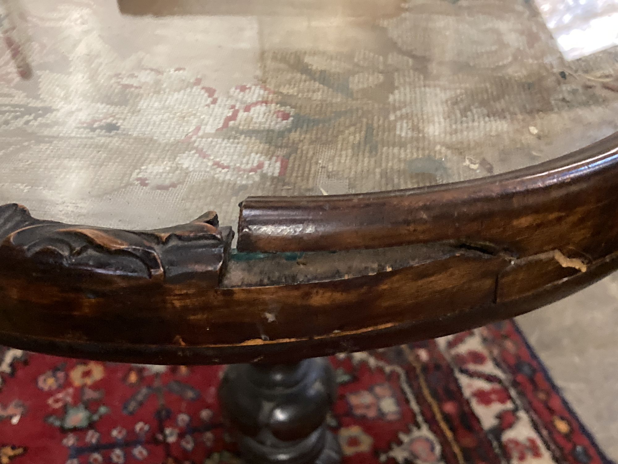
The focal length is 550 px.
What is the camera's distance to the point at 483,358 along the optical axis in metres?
0.97

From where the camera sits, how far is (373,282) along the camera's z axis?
302 millimetres

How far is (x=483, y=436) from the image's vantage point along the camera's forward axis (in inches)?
33.7

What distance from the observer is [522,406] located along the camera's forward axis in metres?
0.90

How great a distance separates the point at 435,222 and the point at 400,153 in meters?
0.13

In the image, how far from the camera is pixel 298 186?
379 millimetres

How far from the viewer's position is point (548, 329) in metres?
1.02

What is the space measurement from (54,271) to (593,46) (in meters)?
0.51

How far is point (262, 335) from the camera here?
315 mm

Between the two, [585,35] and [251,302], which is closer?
[251,302]

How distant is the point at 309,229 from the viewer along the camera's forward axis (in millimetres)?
278

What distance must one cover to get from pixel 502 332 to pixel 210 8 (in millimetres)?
760

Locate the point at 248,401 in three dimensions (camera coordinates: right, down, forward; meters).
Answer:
(-0.07, 0.20, 0.66)

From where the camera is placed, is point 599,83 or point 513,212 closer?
point 513,212

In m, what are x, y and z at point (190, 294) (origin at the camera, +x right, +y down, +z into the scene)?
(-0.06, 0.03, 0.29)

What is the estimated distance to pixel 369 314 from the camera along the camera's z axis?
317 millimetres

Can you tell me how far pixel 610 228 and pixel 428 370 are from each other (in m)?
0.66

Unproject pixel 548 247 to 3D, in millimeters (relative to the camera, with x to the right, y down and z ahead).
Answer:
(141, 9, 321)

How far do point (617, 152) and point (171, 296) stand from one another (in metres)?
0.26

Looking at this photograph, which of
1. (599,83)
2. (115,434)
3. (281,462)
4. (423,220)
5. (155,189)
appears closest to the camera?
(423,220)

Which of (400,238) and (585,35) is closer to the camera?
(400,238)

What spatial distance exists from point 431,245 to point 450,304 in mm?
47

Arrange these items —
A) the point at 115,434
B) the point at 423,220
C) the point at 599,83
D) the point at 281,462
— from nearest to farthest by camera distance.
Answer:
the point at 423,220 < the point at 599,83 < the point at 281,462 < the point at 115,434
